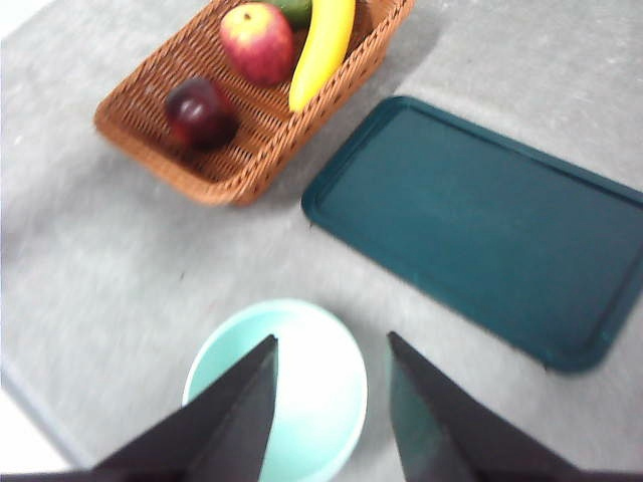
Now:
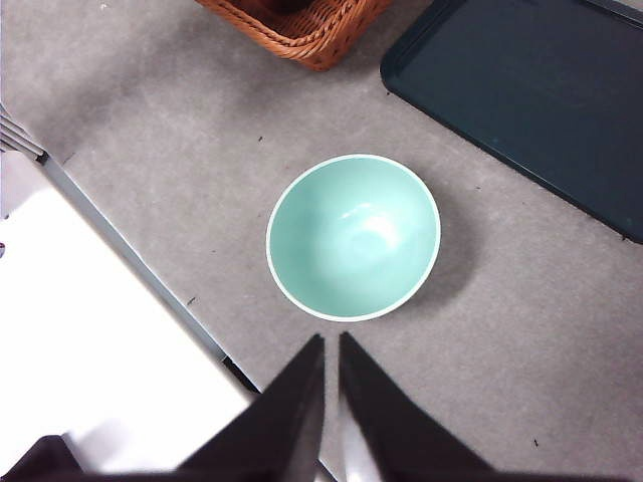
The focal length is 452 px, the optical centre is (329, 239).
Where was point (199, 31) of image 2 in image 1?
[120, 165]
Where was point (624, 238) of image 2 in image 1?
[548, 373]
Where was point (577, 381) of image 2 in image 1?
out of view
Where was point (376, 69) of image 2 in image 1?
[297, 203]
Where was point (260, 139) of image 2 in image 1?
[182, 276]
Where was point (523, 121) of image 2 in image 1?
[439, 253]
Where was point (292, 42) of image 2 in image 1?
[210, 188]
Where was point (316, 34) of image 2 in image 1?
[234, 180]
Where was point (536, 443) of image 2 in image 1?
out of view
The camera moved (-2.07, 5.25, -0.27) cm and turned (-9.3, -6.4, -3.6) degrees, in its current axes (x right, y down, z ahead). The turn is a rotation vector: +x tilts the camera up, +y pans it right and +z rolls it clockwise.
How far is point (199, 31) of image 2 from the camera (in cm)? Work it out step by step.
Match in image 1: (120, 165)
Lens distortion: small
Corrected for the turn = (120, 165) rotated by (9.3, 6.4, 3.6) degrees = (178, 80)
Parallax in y = 80 - 31 = 49 px
Pixels from centre = 80 - 239 = -159 px
Depth = (focal length · move down - pixels from centre · move ahead) / parallax = (452 · 5.25 - (-159) · (-0.27)) / 49 = (2373 - 42.93) / 49 = 2330.07 / 49 = 47.6 cm
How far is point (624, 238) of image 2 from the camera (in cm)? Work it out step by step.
Match in image 1: (548, 373)
Lens distortion: small
Corrected for the turn = (548, 373) rotated by (9.3, 6.4, 3.6) degrees = (597, 317)
Parallax in y = 317 - 238 = 79 px
Pixels from centre = 317 - 239 = 78 px
Depth = (focal length · move down - pixels from centre · move ahead) / parallax = (452 · 5.25 - 78 · (-0.27)) / 79 = (2373 - (-21.06)) / 79 = 2394.06 / 79 = 30.3 cm
